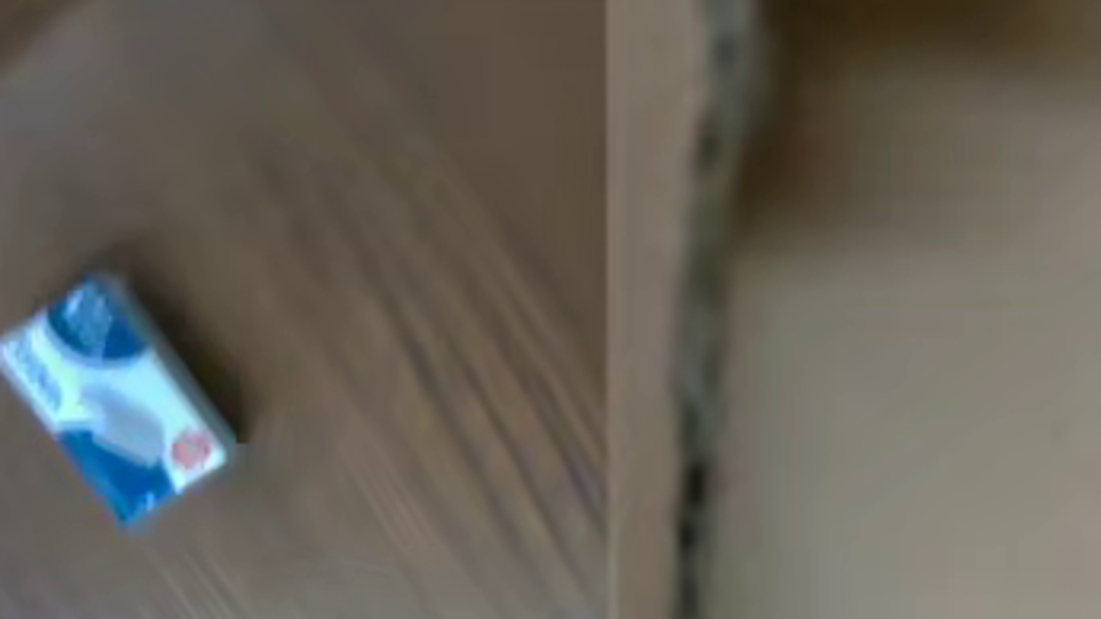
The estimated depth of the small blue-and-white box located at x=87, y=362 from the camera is 24 centimetres.
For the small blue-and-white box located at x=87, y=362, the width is 3 centimetres.
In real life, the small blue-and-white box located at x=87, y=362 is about 5 centimetres long.
